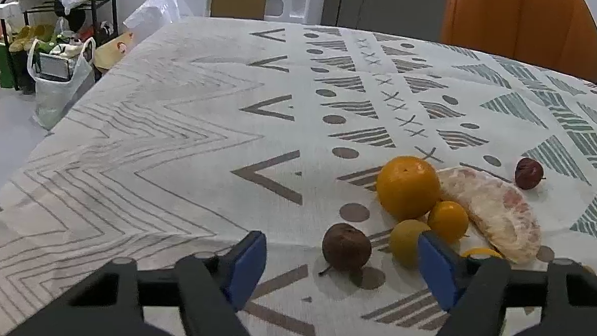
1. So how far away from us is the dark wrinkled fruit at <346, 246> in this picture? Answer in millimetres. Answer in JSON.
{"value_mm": 185}
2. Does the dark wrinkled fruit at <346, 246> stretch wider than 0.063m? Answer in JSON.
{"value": false}
